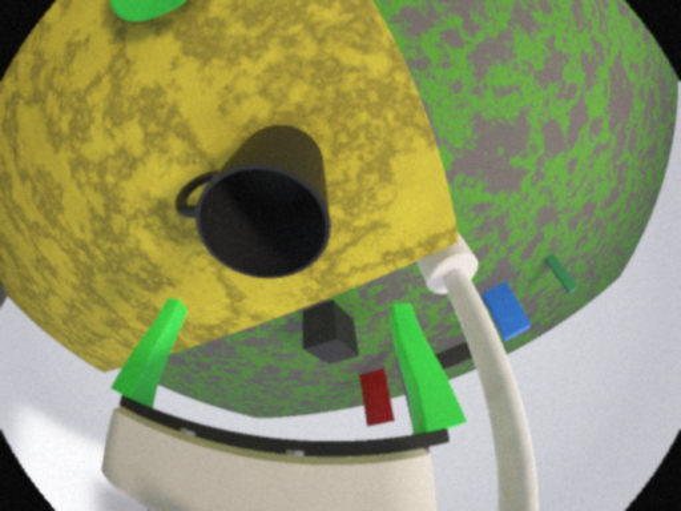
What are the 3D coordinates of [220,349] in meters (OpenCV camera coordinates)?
(-1.105, 0.861, 1.870)

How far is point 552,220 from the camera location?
1.196 meters

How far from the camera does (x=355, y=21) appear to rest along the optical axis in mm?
133

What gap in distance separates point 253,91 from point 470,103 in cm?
94.9

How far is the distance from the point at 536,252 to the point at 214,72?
2071 mm

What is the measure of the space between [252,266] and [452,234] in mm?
268

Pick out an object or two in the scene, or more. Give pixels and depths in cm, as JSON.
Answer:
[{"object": "mug", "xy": [264, 205], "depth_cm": 23.9}]

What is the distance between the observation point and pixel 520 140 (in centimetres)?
82.6

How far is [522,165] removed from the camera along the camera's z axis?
92.1cm

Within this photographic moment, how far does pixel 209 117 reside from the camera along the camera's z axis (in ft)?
0.582

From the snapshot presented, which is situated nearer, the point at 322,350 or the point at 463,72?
the point at 463,72

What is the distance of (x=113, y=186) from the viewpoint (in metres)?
0.196

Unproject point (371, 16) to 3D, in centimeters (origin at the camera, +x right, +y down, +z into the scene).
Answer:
(2.7, -20.7, 13.0)

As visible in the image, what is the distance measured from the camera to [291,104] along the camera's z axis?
0.183 m

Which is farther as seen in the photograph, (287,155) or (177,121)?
(177,121)

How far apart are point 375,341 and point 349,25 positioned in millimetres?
2064

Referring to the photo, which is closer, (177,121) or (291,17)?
(291,17)

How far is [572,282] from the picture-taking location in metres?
1.207
